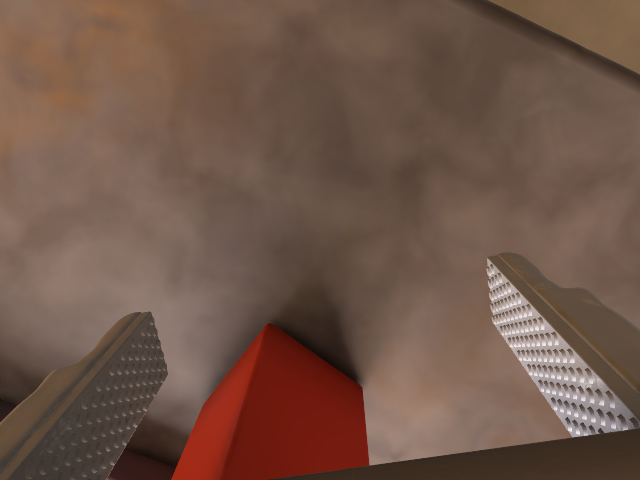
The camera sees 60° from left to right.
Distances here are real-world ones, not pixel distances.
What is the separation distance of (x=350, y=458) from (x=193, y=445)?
0.068 m

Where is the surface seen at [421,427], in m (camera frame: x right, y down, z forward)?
(0.053, 0.097, 0.289)

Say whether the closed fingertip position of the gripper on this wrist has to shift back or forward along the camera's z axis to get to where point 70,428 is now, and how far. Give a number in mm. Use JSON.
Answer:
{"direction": "back", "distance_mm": 58}

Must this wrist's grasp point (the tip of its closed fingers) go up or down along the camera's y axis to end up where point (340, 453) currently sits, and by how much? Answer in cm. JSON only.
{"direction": "down", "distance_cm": 5.7}

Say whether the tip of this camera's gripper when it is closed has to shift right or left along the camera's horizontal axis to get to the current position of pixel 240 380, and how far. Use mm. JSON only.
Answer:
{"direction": "left", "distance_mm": 35}

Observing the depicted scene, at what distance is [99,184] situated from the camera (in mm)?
260

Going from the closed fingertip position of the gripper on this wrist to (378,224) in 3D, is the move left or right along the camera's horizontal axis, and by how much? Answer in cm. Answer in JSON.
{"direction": "right", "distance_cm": 2.7}

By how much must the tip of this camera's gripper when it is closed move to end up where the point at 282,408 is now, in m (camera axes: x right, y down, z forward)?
(-0.015, 0.040, 0.032)

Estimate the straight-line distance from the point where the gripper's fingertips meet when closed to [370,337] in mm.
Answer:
98

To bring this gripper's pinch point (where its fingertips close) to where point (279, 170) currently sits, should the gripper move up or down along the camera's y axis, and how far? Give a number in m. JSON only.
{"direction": "up", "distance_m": 0.058}

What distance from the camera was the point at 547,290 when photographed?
14.0 cm

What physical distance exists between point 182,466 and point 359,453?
7.3 cm

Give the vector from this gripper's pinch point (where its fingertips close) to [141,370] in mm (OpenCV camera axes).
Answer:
(-54, 14, -16)

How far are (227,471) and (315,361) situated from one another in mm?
108

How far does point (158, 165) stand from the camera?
0.257 meters

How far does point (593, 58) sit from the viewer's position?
24.2cm

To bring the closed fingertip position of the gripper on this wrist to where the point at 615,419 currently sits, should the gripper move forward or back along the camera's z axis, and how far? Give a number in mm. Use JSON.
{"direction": "back", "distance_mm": 86}

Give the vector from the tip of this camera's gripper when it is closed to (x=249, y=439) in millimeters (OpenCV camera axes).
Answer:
(-24, 41, 2)

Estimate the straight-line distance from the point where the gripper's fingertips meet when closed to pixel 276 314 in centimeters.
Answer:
9.4

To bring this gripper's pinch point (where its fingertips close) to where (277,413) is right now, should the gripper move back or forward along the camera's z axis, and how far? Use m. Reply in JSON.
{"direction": "forward", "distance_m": 0.027}
